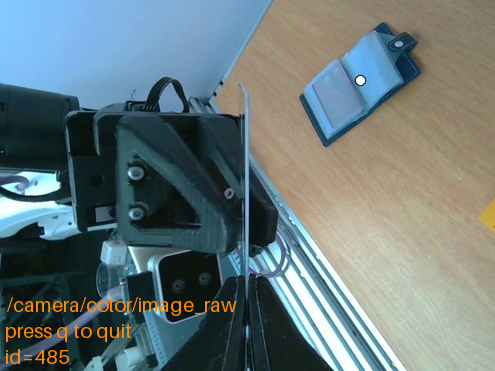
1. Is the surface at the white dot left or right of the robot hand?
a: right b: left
a
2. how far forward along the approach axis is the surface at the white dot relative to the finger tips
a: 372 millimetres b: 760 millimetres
a
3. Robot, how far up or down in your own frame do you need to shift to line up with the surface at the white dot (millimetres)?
17 millimetres up
